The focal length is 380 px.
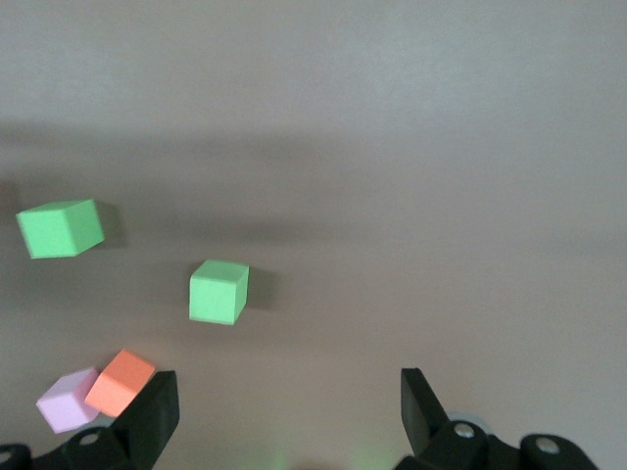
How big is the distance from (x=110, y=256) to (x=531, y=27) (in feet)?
1.971

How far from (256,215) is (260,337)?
0.623 ft

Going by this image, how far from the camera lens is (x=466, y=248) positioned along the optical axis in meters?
0.492

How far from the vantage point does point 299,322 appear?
1.812 ft

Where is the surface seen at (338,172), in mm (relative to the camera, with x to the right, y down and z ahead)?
(28, -79, 473)

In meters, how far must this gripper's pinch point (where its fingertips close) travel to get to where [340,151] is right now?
0.344

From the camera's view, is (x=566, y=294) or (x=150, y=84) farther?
(x=566, y=294)

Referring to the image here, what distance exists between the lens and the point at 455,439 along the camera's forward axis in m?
0.101

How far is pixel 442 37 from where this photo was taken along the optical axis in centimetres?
41.2

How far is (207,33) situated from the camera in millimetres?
431

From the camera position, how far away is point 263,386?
59.9cm

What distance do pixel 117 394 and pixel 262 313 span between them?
0.241 m

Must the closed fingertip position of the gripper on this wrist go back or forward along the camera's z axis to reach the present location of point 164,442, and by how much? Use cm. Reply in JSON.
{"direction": "back", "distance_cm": 2.9}

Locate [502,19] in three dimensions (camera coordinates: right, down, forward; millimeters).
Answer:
(199, -233, 401)

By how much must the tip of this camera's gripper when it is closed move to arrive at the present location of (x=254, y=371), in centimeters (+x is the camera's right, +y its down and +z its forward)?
(-8.6, 15.1, 42.7)

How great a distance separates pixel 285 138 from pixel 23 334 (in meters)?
0.535

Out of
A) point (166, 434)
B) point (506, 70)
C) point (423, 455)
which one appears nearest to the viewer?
point (423, 455)

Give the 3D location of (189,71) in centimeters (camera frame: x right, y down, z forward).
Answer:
(-15.0, -19.5, 44.7)

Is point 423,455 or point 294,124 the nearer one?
point 423,455

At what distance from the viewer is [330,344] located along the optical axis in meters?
0.560

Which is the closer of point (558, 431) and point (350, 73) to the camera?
point (350, 73)

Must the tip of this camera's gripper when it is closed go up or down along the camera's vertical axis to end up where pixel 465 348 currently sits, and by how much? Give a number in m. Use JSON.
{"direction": "down", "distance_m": 0.101}

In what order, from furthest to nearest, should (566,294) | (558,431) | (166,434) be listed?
(558,431) > (566,294) > (166,434)

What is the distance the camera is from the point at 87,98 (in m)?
0.468

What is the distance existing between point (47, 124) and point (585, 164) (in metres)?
0.668

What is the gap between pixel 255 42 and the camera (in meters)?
0.430

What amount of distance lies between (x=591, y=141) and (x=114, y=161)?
0.586 m
